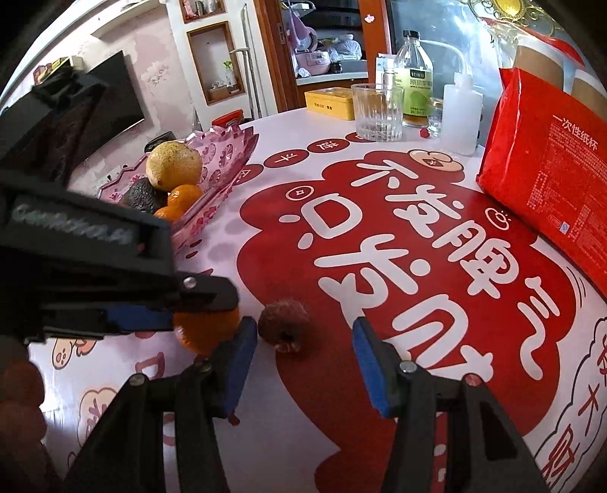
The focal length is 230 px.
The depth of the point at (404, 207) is 20 centimeters.
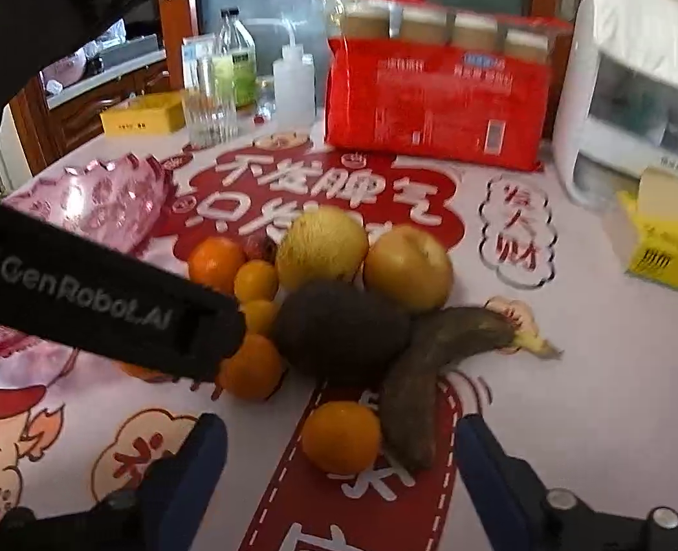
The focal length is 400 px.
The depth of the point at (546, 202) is 44 centimeters.
